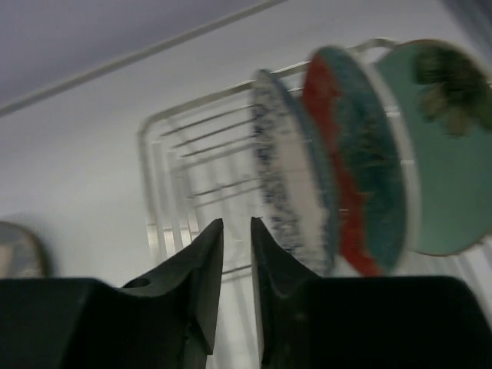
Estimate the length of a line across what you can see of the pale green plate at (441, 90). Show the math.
Physical size ≈ 17.3 cm
Edges: (425, 40), (470, 246)
Apparent size = sqrt((470 - 425)^2 + (246 - 40)^2) = 211 px
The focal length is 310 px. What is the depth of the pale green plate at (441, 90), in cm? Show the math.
Distance = focal length * physical size / apparent size = 310 * 17.3 / 211 = 25.4 cm
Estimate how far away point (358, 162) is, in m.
0.279
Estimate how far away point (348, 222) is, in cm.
31.7
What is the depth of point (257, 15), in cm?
54.8
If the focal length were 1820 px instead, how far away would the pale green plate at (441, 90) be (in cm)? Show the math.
Distance = focal length * physical size / apparent size = 1820 * 17.3 / 211 = 149.2 cm
